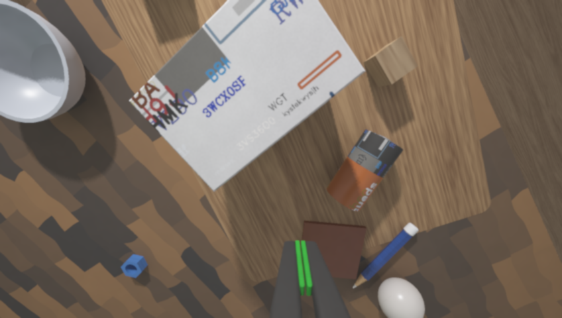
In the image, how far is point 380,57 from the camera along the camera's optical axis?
147 millimetres

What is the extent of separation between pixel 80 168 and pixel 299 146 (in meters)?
0.214

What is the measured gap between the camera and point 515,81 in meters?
0.941

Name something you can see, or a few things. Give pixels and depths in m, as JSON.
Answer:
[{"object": "box", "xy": [246, 83], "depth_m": 0.090}, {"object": "tile", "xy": [337, 246], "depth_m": 0.210}, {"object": "nut", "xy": [131, 269], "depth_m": 0.225}, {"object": "pencil", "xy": [387, 254], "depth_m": 0.205}, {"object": "battery", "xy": [363, 169], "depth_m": 0.160}, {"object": "block", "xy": [391, 63], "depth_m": 0.148}]

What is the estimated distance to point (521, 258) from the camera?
211 millimetres

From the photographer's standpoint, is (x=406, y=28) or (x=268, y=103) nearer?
(x=268, y=103)

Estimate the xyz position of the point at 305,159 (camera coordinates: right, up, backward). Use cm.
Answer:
(2.2, 0.0, -19.3)

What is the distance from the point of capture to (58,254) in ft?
0.753

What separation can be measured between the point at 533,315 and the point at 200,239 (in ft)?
1.222

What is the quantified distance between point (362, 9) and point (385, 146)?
10.7 centimetres

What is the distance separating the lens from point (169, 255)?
22.5cm

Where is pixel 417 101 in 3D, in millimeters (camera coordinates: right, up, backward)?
(116, 49, -176)

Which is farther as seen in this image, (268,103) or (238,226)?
(238,226)

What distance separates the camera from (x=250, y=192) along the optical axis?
7.99 inches

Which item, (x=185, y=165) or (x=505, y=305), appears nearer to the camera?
(x=185, y=165)

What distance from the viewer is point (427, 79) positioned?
0.172 m

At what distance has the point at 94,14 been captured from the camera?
169 millimetres

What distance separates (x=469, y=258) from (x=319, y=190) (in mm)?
173
